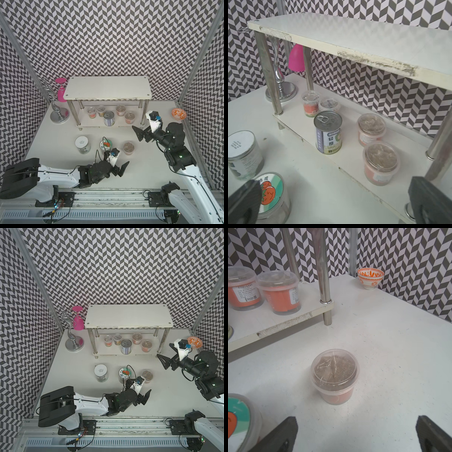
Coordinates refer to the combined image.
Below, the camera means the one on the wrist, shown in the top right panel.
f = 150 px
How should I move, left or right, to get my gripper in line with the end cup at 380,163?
Right.

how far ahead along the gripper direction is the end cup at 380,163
6.7 inches.

